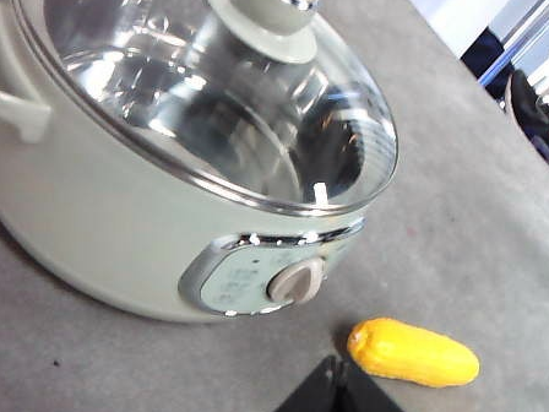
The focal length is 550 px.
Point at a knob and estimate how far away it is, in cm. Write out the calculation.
Location: (297, 285)
Opposite edges: (269, 293), (323, 274)
Size in pixels = √((323 - 269)² + (293 - 274)²) = 57 px
Actual size ≈ 3.5 cm
Depth = focal length × actual size / size in pixels = 550 × 3.5 / 57 = 33.8 cm
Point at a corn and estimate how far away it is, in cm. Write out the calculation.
Location: (390, 347)
Opposite edges: (408, 379), (419, 327)
Size in pixels = √((419 - 408)² + (379 - 327)²) = 53 px
Actual size ≈ 4.2 cm
Depth = focal length × actual size / size in pixels = 550 × 4.2 / 53 = 43.6 cm
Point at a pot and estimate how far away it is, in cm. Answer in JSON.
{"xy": [183, 141], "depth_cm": 43.0}
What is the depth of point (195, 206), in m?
0.28
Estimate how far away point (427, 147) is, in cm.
73.9
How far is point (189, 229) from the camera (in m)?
0.28
